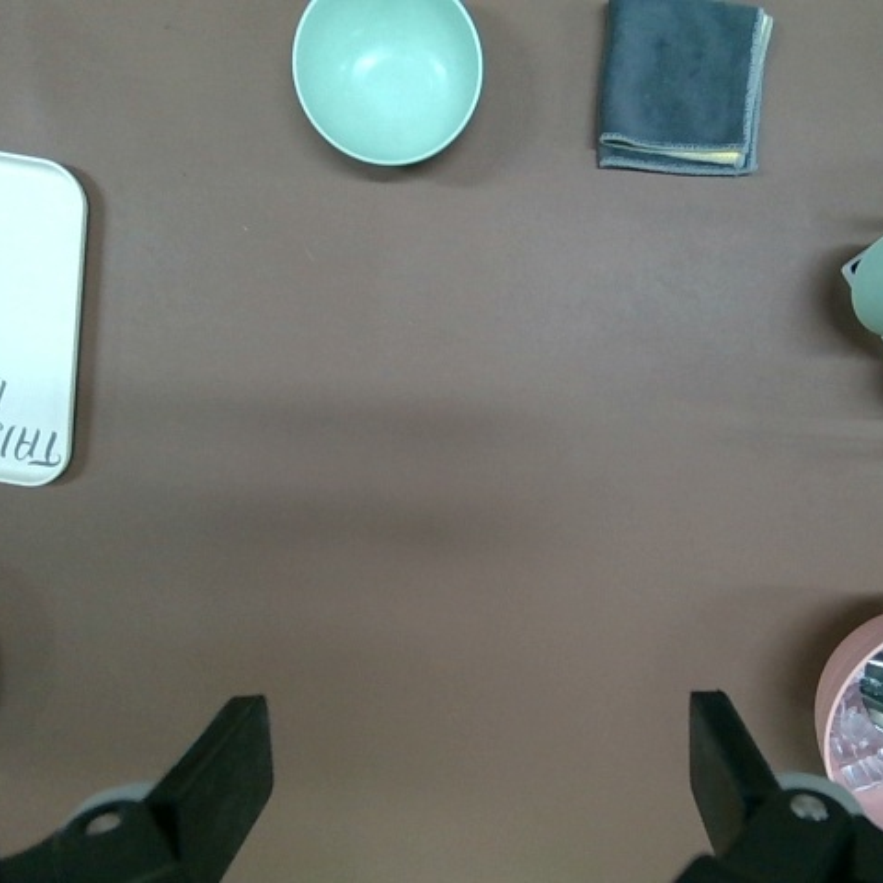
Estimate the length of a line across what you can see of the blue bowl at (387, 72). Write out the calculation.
True size ~ 13.7 cm
Opposite edges: (295, 82), (481, 82)
Size in the image = 481 - 295 = 186 px
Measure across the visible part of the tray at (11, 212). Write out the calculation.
True size ~ 26.5 cm
Opposite edges: (11, 155), (11, 482)
Size in the image = 482 - 155 = 327 px
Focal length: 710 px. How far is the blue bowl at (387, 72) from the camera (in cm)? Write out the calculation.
Depth = focal length * true size / size in the image = 710 * 13.7 / 186 = 52.3 cm
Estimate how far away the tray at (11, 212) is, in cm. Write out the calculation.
Depth = focal length * true size / size in the image = 710 * 26.5 / 327 = 57.5 cm
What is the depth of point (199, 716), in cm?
63.2
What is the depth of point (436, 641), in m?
0.62
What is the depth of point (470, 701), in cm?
62.6
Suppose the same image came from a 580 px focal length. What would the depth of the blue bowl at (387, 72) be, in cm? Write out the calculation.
Depth = focal length * true size / size in the image = 580 * 13.7 / 186 = 42.7 cm
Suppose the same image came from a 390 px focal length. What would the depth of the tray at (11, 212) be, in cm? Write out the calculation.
Depth = focal length * true size / size in the image = 390 * 26.5 / 327 = 31.6 cm
